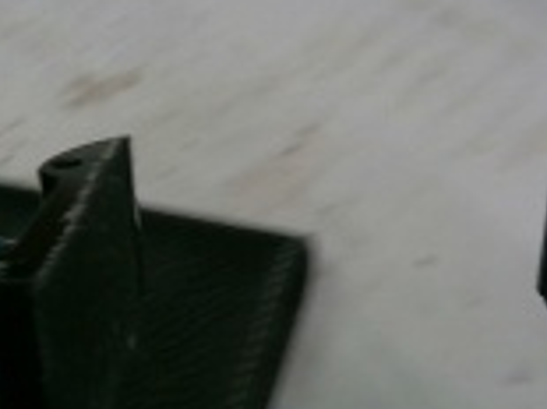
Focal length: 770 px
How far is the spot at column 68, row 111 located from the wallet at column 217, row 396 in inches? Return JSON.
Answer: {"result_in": 4.0}
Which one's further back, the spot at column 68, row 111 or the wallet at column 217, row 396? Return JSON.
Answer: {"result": "spot at column 68, row 111"}
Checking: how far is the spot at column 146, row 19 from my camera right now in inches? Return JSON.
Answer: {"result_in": 9.1}
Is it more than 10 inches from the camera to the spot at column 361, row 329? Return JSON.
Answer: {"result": false}
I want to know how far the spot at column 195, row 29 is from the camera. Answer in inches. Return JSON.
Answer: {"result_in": 8.9}
